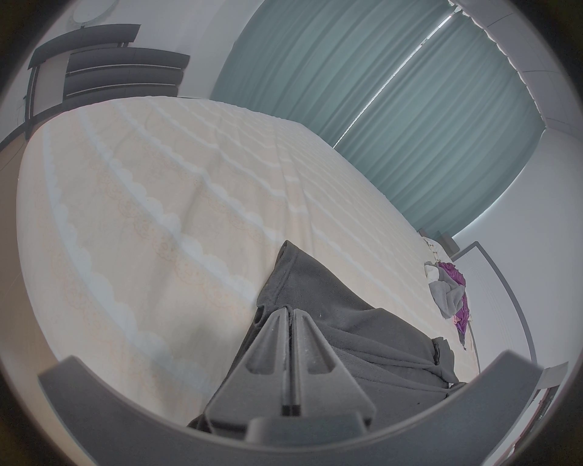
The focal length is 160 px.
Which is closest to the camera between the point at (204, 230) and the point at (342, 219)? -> the point at (204, 230)
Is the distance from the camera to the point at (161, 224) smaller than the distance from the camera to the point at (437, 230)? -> yes
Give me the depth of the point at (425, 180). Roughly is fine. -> about 1195 mm
